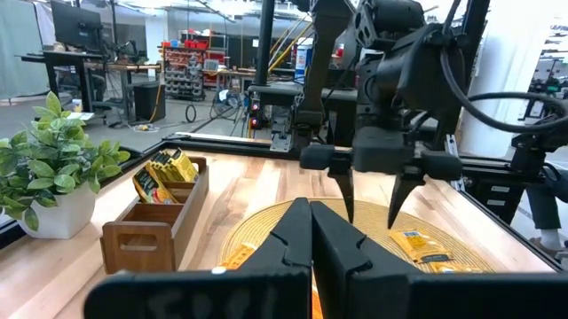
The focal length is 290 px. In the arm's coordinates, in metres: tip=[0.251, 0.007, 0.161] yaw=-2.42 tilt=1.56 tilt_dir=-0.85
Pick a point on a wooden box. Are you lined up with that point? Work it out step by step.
Wooden box: pixel (145, 239)
Where the gripper would land if it went straight down: below the picture
Offset right in the picture ≈ -0.159 m
Offset up in the picture ≈ 0.174 m
Picture right, in the arm's axes = (cos(yaw), sin(yaw)) = (cos(-2.42), sin(-2.42)) = (-0.751, -0.661)
Picture up, in the arm's axes = (-sin(yaw), cos(yaw)) = (0.661, -0.751)
Move = offset right · picture right + offset up · picture up = -0.159 · (-0.751, -0.661) + 0.174 · (0.661, -0.751) = (0.234, -0.026) m
New position = tip + move = (0.251, 0.007) + (0.234, -0.026) = (0.485, -0.019) m
Distance to move = √(0.234² + (-0.026)²) = 0.235 m
Lined up (within 0.02 m)? 0.235 ≥ 0.02, so no
